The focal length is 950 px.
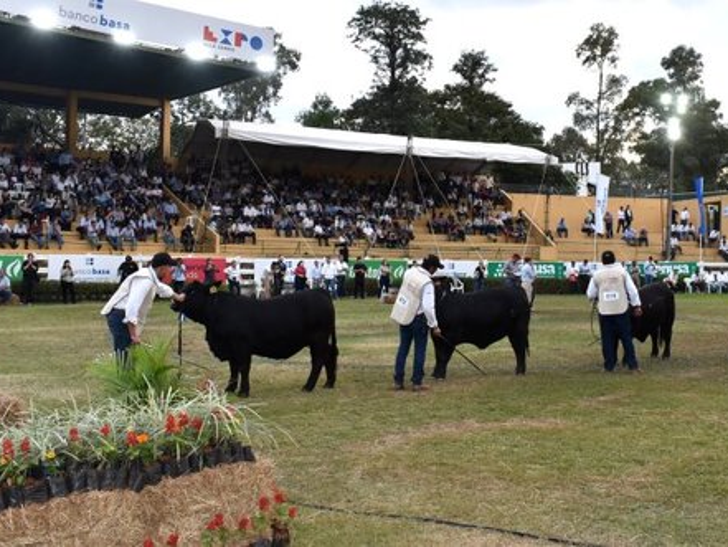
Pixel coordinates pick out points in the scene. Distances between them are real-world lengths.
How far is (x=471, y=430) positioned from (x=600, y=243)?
132ft

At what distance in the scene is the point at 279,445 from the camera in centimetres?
881

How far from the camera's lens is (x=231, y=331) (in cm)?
1150

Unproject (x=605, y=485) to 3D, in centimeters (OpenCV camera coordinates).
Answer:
(185, 162, 719)

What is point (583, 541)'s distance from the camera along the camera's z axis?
5.88m

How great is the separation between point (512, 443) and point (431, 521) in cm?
256

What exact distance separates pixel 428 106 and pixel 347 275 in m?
32.2

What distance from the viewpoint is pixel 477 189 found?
49.8 m

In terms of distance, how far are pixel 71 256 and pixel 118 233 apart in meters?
3.52

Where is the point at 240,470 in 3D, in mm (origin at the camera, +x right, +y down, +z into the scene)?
(-714, 1135, 5501)

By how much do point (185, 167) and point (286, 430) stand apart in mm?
36565

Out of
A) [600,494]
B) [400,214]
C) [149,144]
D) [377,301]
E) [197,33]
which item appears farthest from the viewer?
[149,144]

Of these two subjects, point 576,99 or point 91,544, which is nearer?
point 91,544

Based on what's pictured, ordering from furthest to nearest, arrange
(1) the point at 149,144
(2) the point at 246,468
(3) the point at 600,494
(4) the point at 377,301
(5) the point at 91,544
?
(1) the point at 149,144 → (4) the point at 377,301 → (3) the point at 600,494 → (2) the point at 246,468 → (5) the point at 91,544

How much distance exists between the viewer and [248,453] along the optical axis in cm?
564

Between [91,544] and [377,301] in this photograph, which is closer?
[91,544]

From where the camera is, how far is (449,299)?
44.1 feet

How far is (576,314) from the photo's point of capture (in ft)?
86.0

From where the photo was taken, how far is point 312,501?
689 cm

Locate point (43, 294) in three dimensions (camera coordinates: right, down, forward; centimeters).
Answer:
(-1008, 68, 3023)

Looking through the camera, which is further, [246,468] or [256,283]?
[256,283]

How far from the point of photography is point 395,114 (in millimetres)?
63903

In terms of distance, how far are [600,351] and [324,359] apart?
6246 mm
